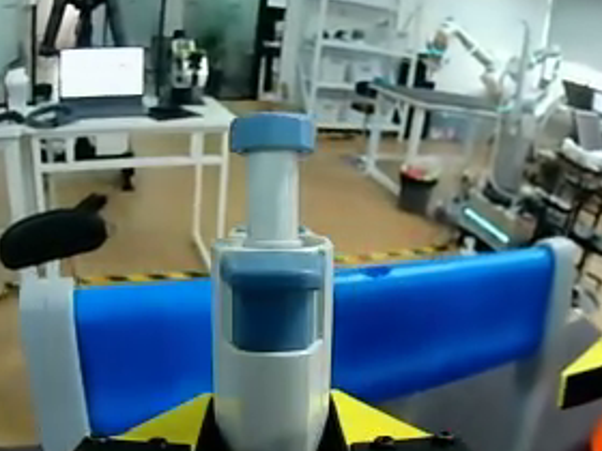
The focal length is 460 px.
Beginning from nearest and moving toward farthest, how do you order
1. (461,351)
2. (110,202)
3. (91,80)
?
(461,351) < (91,80) < (110,202)

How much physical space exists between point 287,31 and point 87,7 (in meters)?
2.659

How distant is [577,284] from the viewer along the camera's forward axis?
2385 mm

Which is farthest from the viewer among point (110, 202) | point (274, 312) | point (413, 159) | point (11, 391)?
point (413, 159)

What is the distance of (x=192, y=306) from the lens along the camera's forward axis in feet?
0.571

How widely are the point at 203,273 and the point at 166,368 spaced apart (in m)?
1.959

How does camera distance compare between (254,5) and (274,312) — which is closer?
(274,312)

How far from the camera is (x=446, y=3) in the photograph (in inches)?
182.98

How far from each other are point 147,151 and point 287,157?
3.553 meters

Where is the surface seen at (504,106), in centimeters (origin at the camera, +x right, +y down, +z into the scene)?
(127.0, -73.4, 257.7)

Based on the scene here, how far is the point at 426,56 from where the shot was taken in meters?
2.775

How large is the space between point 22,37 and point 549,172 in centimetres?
559.6

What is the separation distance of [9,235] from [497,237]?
2.416m

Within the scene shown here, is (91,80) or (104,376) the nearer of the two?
(104,376)

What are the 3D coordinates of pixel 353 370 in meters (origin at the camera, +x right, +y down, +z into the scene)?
(0.025, 0.067, 0.204)

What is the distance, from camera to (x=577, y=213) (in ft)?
8.037

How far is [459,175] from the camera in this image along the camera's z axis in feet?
11.931

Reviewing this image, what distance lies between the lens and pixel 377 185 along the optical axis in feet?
11.401

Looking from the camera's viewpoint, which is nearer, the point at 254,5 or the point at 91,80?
the point at 91,80

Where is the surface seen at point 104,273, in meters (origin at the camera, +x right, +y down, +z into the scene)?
(-0.906, 0.226, 1.970)

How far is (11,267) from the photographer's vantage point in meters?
1.049

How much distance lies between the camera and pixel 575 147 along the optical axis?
6.419 feet

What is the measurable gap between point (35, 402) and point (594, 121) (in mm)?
2822
